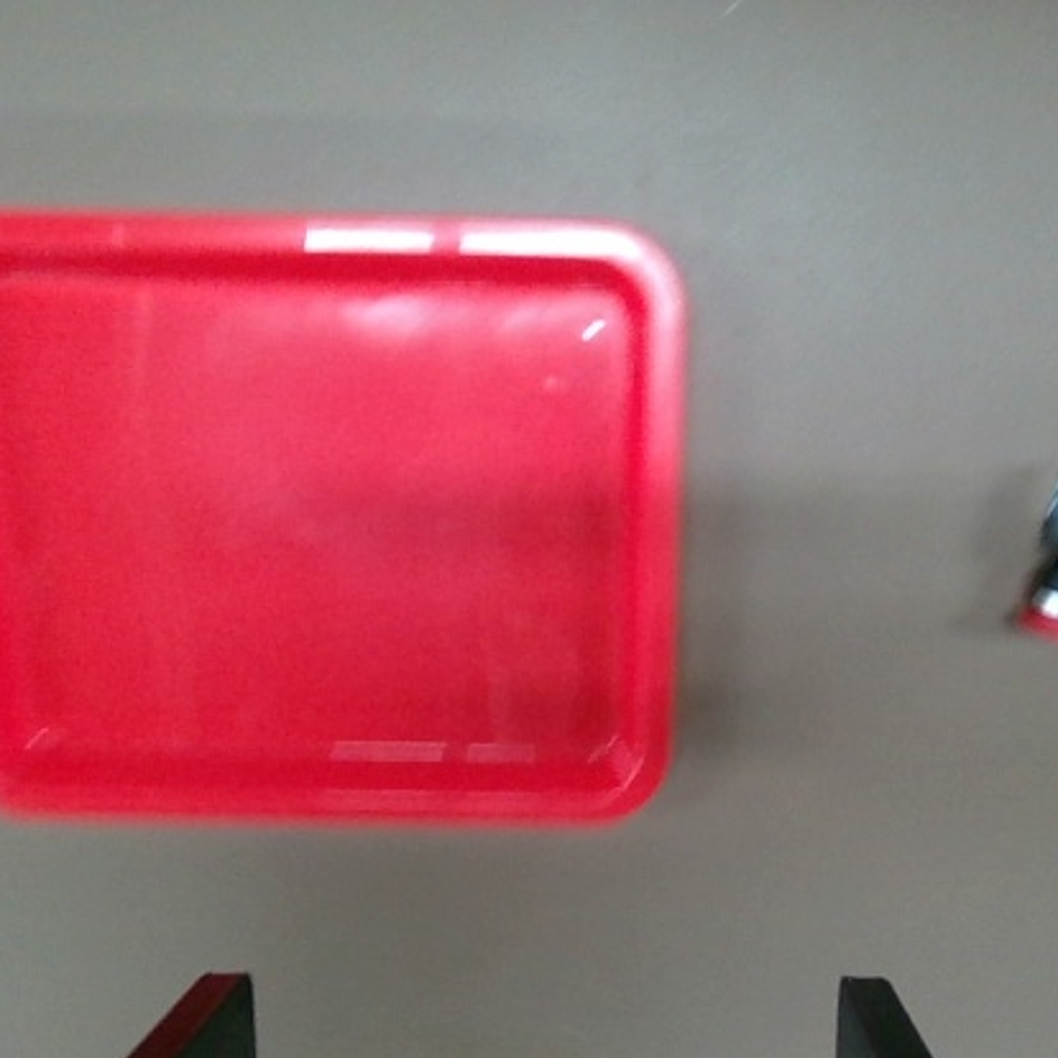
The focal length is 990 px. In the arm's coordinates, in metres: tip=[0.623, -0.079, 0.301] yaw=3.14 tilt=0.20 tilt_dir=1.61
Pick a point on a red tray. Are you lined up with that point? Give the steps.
Red tray: at (287, 509)
Where the gripper would land: (581, 570)
Gap right in the picture: about -0.132 m
Gap up in the picture: about 0.032 m
Picture right, in the arm's axes = (cos(yaw), sin(yaw)) = (cos(3.14), sin(3.14)) = (-1.000, 0.002)
Picture up, in the arm's axes = (-sin(yaw), cos(yaw)) = (-0.002, -1.000)
Move = gap right * picture right + gap up * picture up = -0.132 * (-1.000, 0.002) + 0.032 * (-0.002, -1.000) = (0.132, -0.032) m
Goal = tip + move = (0.623, -0.079) + (0.132, -0.032) = (0.755, -0.111) m
Distance to move = sqrt(0.132^2 + (-0.032)^2) = 0.136 m
Lined up (within 0.02 m)? 0.136 >= 0.02, so no
